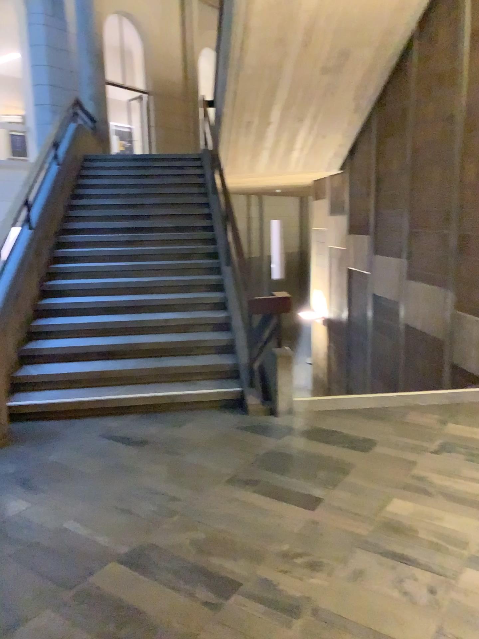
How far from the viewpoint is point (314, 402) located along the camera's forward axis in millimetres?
4488

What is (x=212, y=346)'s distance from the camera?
496 cm

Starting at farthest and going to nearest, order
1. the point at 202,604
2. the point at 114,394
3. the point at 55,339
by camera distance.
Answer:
the point at 55,339 > the point at 114,394 > the point at 202,604

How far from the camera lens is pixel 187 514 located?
2.80 meters

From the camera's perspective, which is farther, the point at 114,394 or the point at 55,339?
the point at 55,339

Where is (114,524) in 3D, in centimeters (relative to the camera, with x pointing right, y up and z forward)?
(-63, -108, 272)

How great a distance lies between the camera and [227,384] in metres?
4.57

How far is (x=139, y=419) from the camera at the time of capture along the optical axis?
13.6 ft

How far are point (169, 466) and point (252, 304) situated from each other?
1429 millimetres

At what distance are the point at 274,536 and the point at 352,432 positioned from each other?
1400mm

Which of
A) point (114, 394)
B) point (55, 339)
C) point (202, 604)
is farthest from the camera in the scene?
point (55, 339)

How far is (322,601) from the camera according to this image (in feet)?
7.02

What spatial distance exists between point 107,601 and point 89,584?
5.8 inches

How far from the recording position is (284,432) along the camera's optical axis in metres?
3.86

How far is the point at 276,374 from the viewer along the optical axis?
4.18 metres

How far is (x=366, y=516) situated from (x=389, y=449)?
34.0 inches

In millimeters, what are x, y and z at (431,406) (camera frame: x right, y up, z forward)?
(1552, -758, 4266)

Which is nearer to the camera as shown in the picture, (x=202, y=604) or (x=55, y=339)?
(x=202, y=604)

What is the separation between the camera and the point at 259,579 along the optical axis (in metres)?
2.28

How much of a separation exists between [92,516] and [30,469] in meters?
0.78

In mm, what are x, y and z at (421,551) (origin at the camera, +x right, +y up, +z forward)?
(838, -1093, 2428)

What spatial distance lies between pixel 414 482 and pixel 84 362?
115 inches
